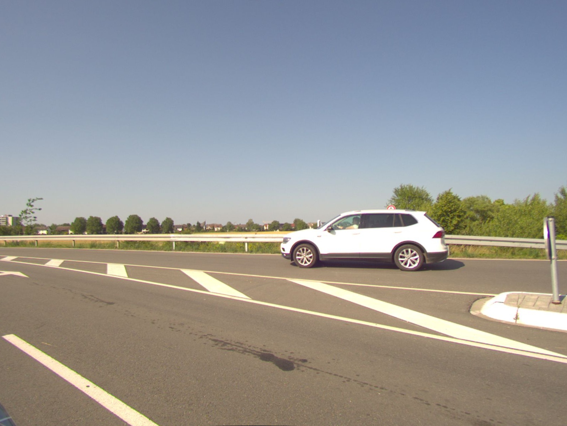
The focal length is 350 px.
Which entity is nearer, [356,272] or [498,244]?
[356,272]

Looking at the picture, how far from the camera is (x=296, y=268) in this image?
10.4 metres

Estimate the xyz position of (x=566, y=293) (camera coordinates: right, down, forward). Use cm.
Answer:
(490, 136, 658)

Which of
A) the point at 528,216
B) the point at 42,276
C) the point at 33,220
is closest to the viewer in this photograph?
the point at 42,276

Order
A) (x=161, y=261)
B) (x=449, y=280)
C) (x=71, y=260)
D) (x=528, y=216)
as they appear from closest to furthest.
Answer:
(x=449, y=280) < (x=161, y=261) < (x=71, y=260) < (x=528, y=216)

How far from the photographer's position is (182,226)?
38.3 metres

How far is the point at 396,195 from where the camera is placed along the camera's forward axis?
65.8 meters

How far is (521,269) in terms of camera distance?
9449 mm

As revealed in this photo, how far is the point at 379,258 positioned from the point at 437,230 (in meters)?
1.58

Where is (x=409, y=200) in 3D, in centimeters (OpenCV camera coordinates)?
(2198, -209, 6426)

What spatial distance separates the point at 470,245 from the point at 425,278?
66.6 inches

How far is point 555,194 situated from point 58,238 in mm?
40090

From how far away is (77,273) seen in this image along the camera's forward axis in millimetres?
9498

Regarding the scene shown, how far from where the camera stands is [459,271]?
931cm

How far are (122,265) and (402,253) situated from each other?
8585 mm

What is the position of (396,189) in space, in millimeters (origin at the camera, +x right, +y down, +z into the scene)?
(20354, -4235, 66199)

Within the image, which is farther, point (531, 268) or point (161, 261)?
point (161, 261)

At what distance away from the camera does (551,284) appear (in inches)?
296

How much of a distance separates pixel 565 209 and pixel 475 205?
5525 centimetres

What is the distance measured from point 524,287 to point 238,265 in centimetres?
712

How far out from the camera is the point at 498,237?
12628mm

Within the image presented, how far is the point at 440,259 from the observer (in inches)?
366

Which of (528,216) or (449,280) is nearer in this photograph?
(449,280)
